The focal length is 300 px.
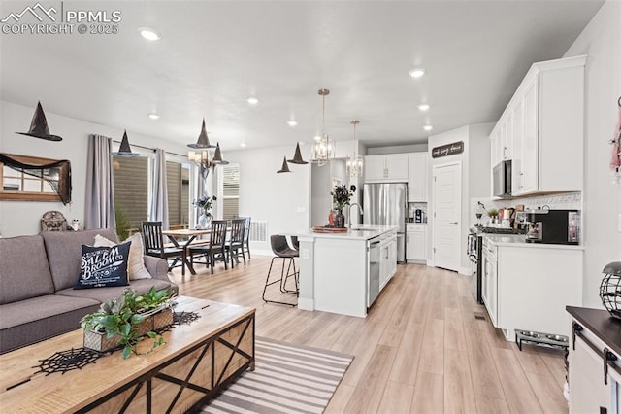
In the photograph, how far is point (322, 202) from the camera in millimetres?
8297

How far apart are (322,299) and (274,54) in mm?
2787

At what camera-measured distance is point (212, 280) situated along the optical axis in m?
5.07

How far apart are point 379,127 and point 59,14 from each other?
4892mm

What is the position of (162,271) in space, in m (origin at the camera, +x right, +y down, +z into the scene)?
(-1.57, 0.68, 3.15)

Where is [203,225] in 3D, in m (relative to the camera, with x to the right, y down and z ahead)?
(-2.43, 0.43, 6.73)

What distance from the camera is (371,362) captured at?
7.90 feet

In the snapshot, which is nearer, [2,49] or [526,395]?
[526,395]

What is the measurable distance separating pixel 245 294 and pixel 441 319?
2545mm

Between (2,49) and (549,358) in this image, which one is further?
(2,49)

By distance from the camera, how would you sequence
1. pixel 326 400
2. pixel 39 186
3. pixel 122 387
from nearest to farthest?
pixel 122 387 < pixel 326 400 < pixel 39 186

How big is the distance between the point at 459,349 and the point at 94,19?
4.24 m

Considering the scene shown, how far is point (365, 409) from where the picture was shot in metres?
1.84

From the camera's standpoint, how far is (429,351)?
2.59 metres

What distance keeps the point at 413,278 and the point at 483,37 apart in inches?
152

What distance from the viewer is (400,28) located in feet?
8.49

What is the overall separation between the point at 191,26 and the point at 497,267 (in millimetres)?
3551

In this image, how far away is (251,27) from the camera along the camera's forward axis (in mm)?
2598

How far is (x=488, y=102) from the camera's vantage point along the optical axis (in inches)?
173

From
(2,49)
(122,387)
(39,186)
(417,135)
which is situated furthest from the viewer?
(417,135)

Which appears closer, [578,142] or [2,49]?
[578,142]

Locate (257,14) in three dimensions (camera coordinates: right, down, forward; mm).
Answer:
(-428, -1558, 2406)

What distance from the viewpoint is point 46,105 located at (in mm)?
4688
